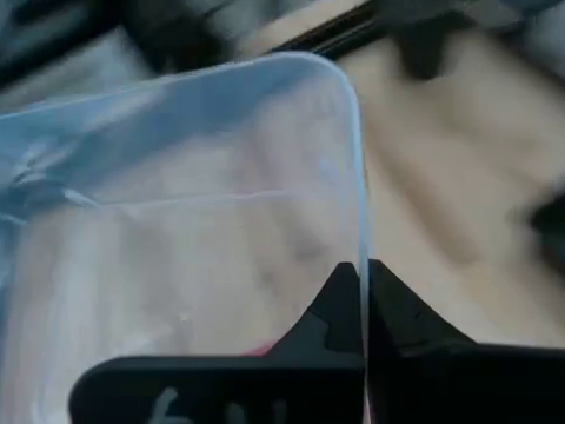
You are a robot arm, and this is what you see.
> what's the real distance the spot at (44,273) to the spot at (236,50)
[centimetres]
Around 40.7 centimetres, point to point.
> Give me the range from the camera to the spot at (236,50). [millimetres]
Approximately 597 millimetres.
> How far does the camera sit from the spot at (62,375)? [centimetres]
Close to 42.3 centimetres.
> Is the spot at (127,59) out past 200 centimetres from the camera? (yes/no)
no
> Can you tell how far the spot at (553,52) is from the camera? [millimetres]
431 millimetres.
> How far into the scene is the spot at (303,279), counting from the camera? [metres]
That's 0.392 metres.
